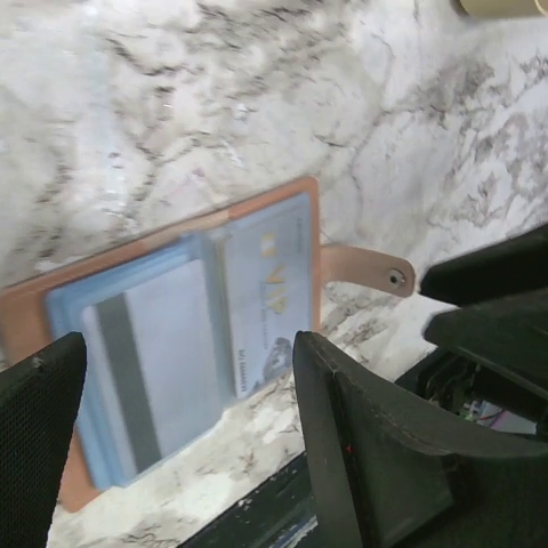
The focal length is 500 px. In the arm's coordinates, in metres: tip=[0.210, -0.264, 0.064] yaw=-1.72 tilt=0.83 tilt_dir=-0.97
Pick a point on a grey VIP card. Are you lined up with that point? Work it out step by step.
Grey VIP card: at (264, 244)
Spot straight below the gripper: (120, 301)
Offset right in the picture ~ 0.074 m
Offset up in the picture ~ 0.008 m
Picture right, in the arm's axes = (cos(yaw), sin(yaw)) = (cos(-1.72), sin(-1.72)) = (-0.149, -0.989)
Picture up, in the arm's axes = (-sin(yaw), cos(yaw)) = (0.989, -0.149)
Move = offset right * picture right + offset up * picture up = 0.074 * (-0.149, -0.989) + 0.008 * (0.989, -0.149) = (-0.003, -0.074) m
New position = tip + move = (0.210, -0.264) + (-0.003, -0.074) = (0.207, -0.338) m
Length of the move = sqrt((-0.003)**2 + (-0.074)**2) = 0.074 m
Lined up (within 0.02 m)? 0.074 >= 0.02, so no
